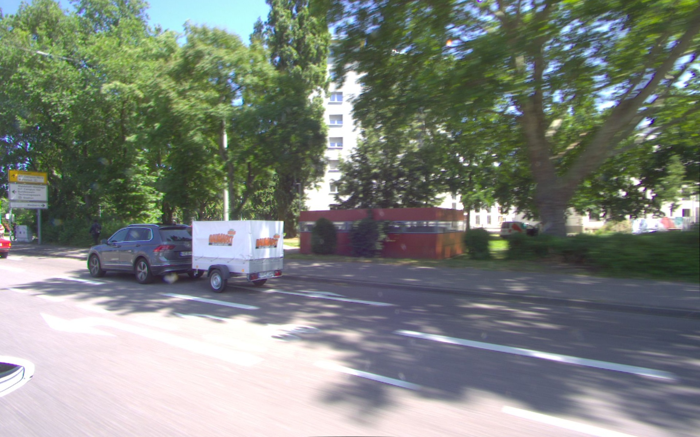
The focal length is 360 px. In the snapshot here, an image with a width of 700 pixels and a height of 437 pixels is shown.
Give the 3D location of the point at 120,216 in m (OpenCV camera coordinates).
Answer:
(-16.43, -0.62, 25.52)

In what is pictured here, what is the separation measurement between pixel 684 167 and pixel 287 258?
30297 millimetres

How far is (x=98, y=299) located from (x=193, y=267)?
2594 millimetres

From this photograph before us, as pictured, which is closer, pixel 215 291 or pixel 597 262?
pixel 215 291

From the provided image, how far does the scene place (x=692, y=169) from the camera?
2475 cm

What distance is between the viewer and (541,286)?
8.42 meters

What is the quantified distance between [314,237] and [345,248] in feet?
7.18

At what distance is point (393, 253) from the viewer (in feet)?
55.0

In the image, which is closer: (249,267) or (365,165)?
(249,267)

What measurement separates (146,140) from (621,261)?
20.2 metres

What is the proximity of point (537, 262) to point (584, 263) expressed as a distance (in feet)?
4.23

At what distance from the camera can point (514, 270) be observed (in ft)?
35.3

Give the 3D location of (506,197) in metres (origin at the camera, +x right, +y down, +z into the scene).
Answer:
(14.12, -2.40, 32.32)

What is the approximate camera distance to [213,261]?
348 inches

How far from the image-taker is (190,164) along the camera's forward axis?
20.1 metres

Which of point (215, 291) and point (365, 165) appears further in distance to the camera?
point (365, 165)

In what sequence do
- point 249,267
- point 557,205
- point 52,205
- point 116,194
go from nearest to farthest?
point 249,267 → point 557,205 → point 116,194 → point 52,205

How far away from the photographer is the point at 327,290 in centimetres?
902

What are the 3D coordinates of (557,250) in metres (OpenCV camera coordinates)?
(6.54, 0.77, 11.30)

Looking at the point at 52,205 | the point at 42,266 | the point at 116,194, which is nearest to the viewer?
the point at 42,266

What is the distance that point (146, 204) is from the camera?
25437mm

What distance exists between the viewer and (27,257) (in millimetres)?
18183

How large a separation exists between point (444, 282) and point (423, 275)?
119 cm
